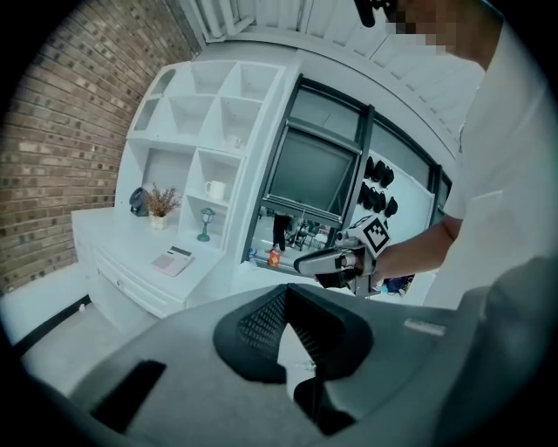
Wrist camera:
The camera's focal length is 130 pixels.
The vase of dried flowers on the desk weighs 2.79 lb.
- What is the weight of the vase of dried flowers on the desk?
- The vase of dried flowers weighs 2.79 lb.
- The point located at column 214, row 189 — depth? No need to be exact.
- 66 centimetres
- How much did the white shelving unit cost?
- I can't tell from the image.
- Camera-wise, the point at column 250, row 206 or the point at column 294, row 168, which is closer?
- the point at column 250, row 206
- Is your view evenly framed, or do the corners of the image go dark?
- The corners go dark, as the wide-angle view is surrounded by a black vignette.
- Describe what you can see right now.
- A wide-angle view over gripper jaws shows a white desk with shelves beside a brick wall, dark-framed windows, and a person in a white top holding another gripper device.
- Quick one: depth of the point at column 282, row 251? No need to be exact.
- 154 centimetres
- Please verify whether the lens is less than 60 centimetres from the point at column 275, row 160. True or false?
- false
